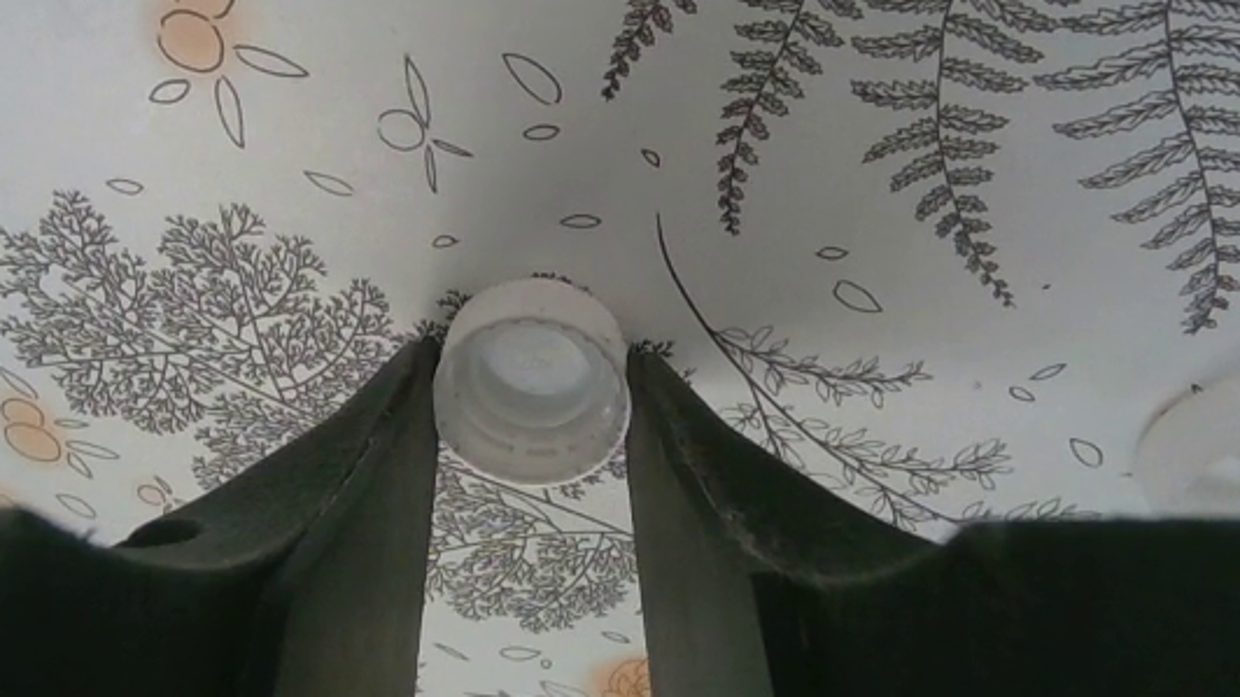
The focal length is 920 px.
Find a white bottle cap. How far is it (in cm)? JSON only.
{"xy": [530, 378], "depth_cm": 14.7}
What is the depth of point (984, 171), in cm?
12.6
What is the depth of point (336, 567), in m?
0.073
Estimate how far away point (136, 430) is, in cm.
17.2
